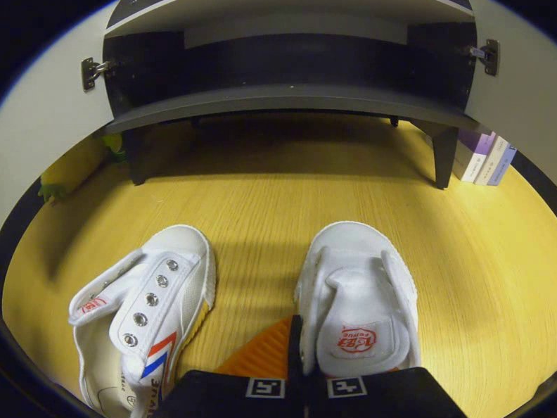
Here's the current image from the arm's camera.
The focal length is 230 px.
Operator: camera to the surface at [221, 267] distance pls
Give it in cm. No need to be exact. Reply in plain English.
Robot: It's about 20 cm away.
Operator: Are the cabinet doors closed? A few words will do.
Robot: No, they're open.
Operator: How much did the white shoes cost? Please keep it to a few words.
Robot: Can't tell from the photo.
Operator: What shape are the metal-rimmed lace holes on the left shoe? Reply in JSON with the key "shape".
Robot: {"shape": "round"}
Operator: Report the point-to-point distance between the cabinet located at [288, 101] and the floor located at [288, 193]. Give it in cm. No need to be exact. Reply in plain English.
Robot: Somewhere around 13 cm.
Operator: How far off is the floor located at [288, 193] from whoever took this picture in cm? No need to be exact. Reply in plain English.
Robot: It's 28 cm away.
